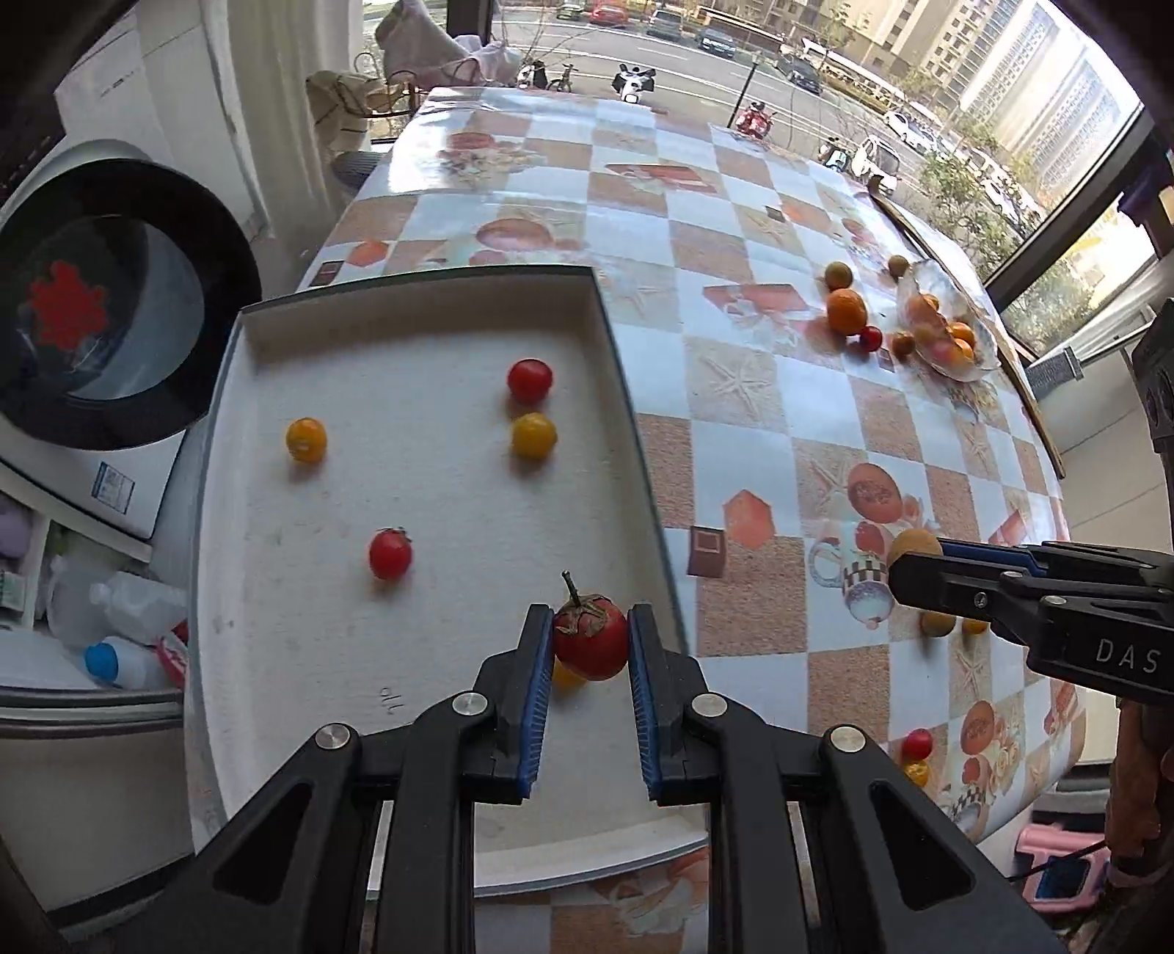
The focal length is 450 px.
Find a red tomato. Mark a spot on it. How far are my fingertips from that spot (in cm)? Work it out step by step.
Where the fingertips would meet: at (590, 619), depth ~ 13.1 cm
Red tomato: at (591, 637), depth ~ 11.2 cm
Ahead = object depth - fingertip depth = 11.2 - 13.1 = -1.9 cm
Right of the fingertips ~ 0.0 cm
Down from the fingertips ~ 0.0 cm
Distance = sqrt(ahead**2 + right**2 + down**2) = sqrt((-1.9)**2 + 0.0**2 + 0.0**2) = 1.9 cm
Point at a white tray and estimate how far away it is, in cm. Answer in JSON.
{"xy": [412, 309], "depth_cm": 22.6}
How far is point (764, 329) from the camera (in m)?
0.286
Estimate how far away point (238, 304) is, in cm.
38.9
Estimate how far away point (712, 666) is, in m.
0.204
